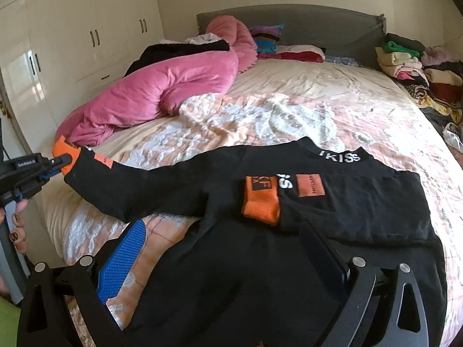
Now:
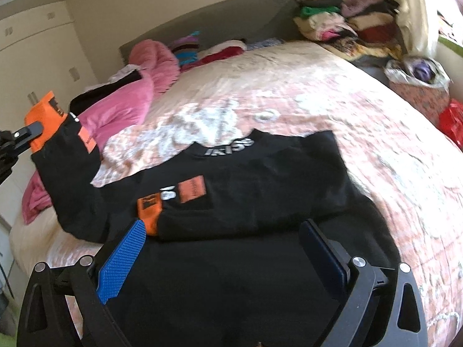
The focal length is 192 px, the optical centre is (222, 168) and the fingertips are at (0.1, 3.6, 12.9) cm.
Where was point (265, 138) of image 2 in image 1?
[370, 159]
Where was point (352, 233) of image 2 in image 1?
[427, 262]
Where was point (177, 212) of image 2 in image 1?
[296, 205]
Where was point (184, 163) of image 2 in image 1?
[295, 155]
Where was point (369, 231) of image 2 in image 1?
[435, 264]
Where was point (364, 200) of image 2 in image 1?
[437, 240]
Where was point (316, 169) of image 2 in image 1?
[410, 203]
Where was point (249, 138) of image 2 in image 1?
[356, 153]
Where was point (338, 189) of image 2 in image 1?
[424, 225]
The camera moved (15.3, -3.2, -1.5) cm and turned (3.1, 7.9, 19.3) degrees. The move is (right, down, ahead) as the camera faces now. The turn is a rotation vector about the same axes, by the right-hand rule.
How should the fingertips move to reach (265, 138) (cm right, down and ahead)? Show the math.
In image 1: (370, 159)
Lens distortion: too large to triangulate
Depth: about 35.1 cm
Right of the camera: about 8.0 cm
Down from the camera: about -5.6 cm
Offset = (right, down, depth) - fingertips = (8.0, -5.6, 35.1) - (0.1, 3.6, 12.9) = (7.9, -9.2, 22.2) cm
If I closed now, would that point be between the fingertips? no
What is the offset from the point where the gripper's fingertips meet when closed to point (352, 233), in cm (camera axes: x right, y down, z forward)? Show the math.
In image 1: (427, 262)
Lens distortion: too large to triangulate
Depth: about 16.6 cm
Right of the camera: about 14.3 cm
Down from the camera: about 7.2 cm
Offset = (right, down, depth) - fingertips = (14.3, 7.2, 16.6) - (0.1, 3.6, 12.9) = (14.2, 3.6, 3.7) cm
If I closed now, would that point be between the fingertips? no
